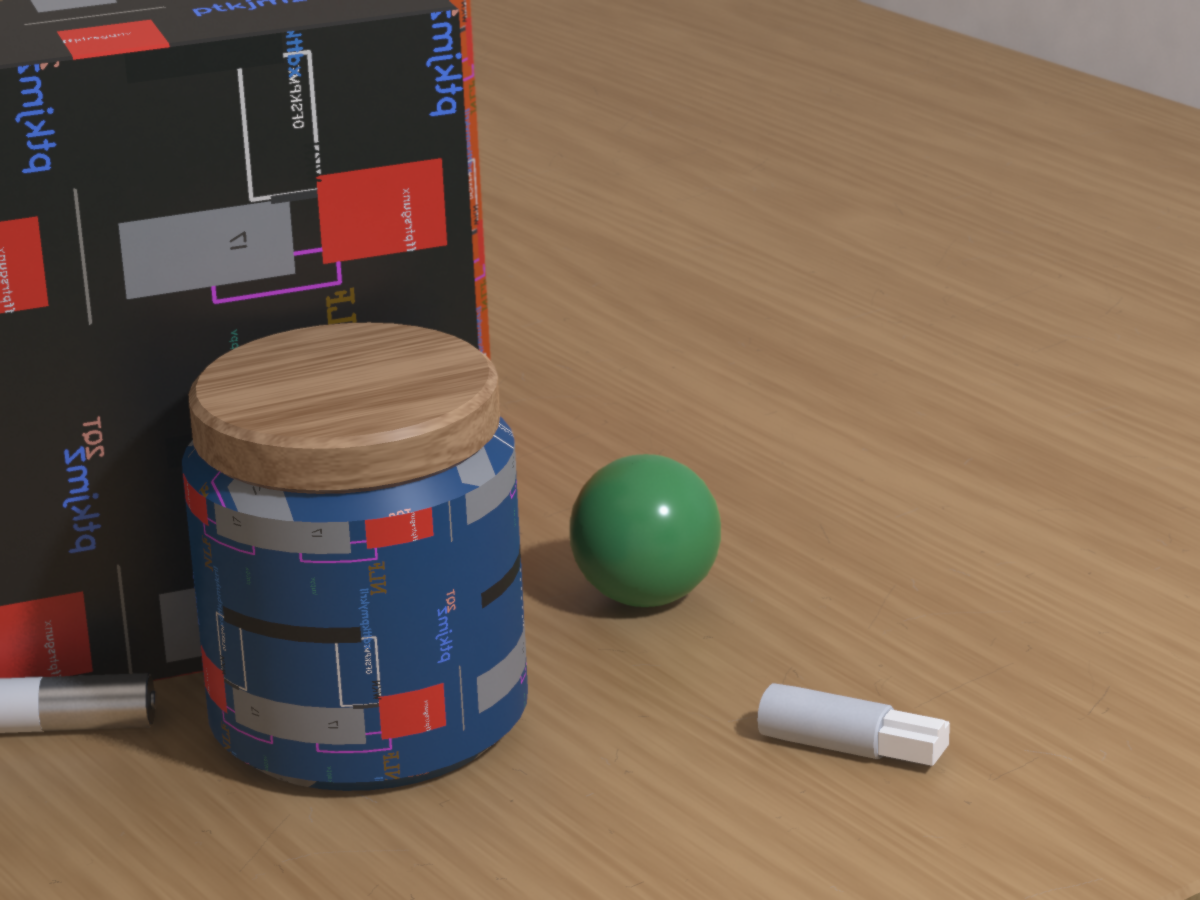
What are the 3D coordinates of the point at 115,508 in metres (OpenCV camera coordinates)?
(-0.128, 0.015, 0.800)

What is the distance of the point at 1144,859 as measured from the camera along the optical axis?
0.72 m

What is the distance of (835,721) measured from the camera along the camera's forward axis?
0.77m

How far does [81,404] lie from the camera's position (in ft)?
2.58

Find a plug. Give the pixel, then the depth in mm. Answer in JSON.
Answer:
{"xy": [850, 725], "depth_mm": 767}

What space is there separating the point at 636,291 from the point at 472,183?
0.454ft

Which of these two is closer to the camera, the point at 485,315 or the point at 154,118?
the point at 154,118

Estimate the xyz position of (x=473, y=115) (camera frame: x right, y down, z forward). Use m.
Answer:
(-0.040, -0.104, 0.945)

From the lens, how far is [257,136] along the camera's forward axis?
0.77m

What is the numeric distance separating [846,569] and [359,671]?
0.594ft

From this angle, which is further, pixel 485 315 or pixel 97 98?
pixel 485 315

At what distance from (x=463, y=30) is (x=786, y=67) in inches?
15.85

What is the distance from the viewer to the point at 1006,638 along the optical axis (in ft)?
2.72

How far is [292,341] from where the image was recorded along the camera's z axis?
2.568ft

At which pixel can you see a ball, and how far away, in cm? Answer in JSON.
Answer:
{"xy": [645, 530], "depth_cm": 82.8}

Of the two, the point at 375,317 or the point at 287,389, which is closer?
the point at 287,389

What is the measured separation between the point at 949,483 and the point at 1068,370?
97 mm

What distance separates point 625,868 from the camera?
72.9 centimetres

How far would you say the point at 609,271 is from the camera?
109.5 cm
